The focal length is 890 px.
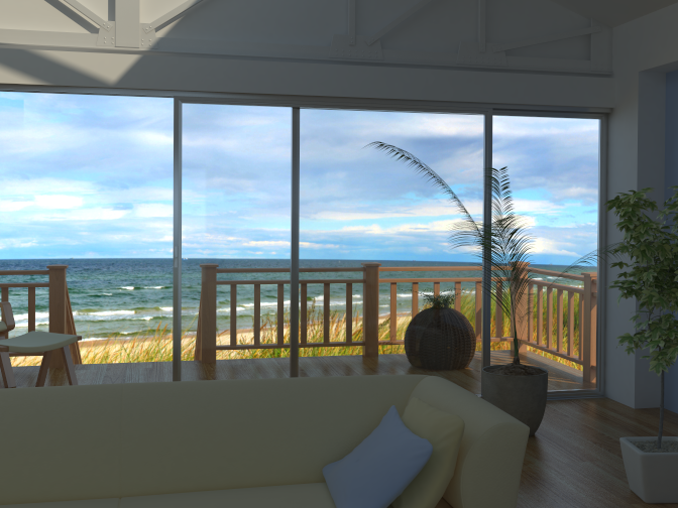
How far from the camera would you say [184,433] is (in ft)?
10.3

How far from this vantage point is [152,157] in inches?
469

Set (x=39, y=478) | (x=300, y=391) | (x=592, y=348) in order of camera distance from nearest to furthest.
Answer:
(x=39, y=478)
(x=300, y=391)
(x=592, y=348)

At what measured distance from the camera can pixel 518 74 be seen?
19.1 feet

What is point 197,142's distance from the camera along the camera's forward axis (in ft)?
18.1

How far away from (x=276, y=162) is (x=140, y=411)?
273 cm

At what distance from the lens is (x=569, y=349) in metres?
6.14

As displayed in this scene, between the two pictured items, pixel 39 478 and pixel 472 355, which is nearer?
pixel 39 478

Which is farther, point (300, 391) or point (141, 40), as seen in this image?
point (141, 40)

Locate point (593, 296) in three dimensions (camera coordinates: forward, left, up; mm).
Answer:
(6153, -1773, -299)

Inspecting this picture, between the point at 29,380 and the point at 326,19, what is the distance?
3.49 meters

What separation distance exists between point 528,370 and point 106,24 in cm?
320

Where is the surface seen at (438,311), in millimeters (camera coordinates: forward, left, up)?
(5881, -656, -381)

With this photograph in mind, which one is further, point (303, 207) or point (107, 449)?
point (303, 207)

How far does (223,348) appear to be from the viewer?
561cm

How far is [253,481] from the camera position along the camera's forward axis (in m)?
3.14

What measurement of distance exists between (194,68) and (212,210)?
869mm

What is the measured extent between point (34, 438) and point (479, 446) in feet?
4.81

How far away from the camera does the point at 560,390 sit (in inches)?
242

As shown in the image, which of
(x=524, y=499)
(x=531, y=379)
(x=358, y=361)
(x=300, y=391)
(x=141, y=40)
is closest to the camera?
(x=300, y=391)

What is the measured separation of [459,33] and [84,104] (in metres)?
7.14

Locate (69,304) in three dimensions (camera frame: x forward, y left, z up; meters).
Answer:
(7.96, 2.35, -0.44)

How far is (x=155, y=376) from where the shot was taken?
22.9 ft
